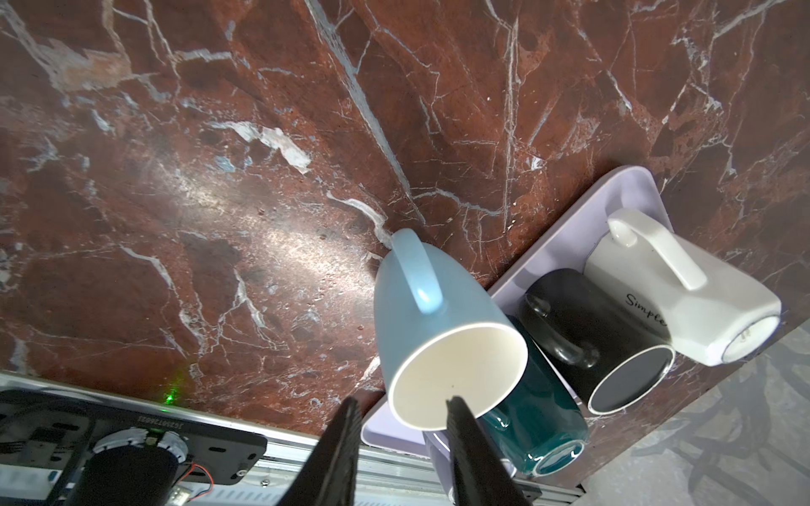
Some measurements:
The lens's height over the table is 0.193m.
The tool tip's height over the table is 0.141m.
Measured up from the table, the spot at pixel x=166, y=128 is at 0.000m.
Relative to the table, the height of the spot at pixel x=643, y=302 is 0.065m.
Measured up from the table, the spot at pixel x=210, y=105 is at 0.000m.
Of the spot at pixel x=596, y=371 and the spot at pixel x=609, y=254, the spot at pixel x=596, y=371 is higher.
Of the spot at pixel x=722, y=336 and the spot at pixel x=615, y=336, the spot at pixel x=722, y=336 is higher.
